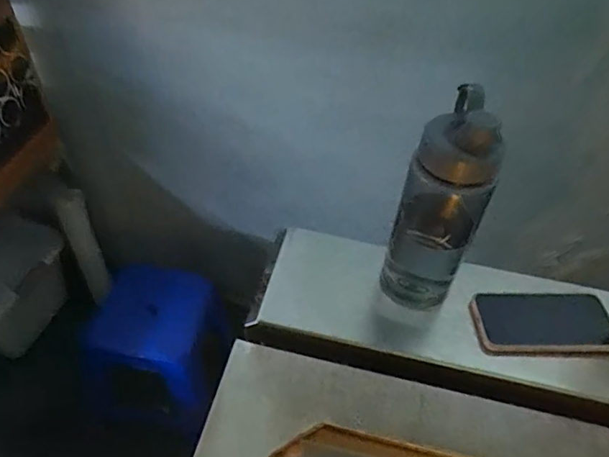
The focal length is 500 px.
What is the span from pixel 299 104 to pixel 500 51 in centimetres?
46.2

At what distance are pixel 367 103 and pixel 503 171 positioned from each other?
1.256ft

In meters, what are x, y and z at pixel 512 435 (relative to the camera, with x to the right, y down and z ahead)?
(0.226, 0.226, 0.546)

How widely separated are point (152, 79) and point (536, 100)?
0.89 meters

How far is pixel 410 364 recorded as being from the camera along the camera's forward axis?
0.57m

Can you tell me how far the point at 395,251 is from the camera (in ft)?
2.02

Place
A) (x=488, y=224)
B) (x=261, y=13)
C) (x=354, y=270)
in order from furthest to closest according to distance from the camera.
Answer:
(x=488, y=224) → (x=261, y=13) → (x=354, y=270)

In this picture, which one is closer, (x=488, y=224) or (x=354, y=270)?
(x=354, y=270)

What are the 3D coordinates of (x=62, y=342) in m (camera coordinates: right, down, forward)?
(-0.751, 0.354, 1.546)

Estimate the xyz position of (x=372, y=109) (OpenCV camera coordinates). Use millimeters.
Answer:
(162, -282, 1184)

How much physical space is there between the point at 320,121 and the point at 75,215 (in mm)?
752

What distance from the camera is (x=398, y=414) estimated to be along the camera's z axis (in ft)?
1.80

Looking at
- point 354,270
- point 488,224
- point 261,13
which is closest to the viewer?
point 354,270

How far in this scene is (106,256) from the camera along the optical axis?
156.0 centimetres

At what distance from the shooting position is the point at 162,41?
1.09 m

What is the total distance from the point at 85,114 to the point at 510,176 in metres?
1.07

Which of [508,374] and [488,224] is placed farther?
[488,224]

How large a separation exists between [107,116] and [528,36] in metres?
0.98

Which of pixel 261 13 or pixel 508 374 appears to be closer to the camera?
pixel 508 374

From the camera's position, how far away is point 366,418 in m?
0.54

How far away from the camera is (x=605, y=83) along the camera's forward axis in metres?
1.06

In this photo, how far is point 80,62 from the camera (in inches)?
42.53

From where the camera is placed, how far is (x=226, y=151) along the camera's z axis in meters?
1.43
